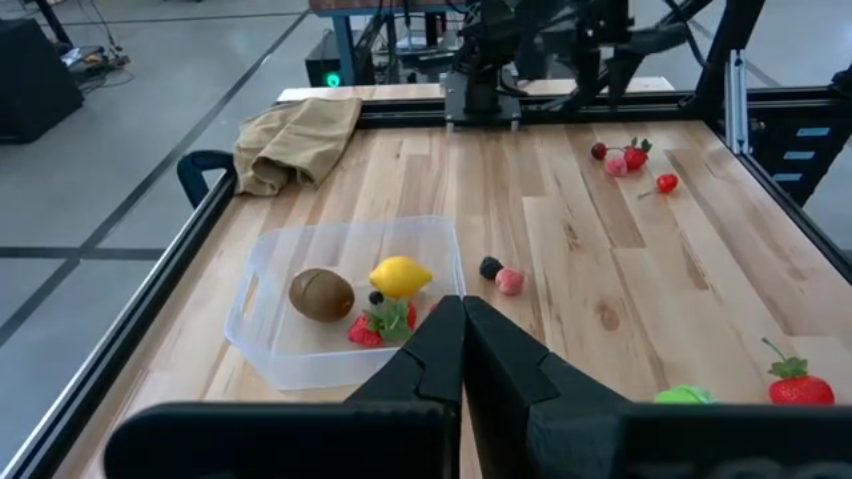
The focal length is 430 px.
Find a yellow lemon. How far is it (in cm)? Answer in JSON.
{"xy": [401, 277], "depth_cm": 42.5}
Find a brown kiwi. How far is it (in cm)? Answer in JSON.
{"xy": [321, 290], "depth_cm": 40.6}
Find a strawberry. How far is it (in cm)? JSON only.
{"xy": [800, 387], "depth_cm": 33.0}
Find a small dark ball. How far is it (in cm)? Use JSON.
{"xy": [489, 266], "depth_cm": 46.2}
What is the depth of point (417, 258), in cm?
49.3
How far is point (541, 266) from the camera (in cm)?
47.6
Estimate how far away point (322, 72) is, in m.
2.067
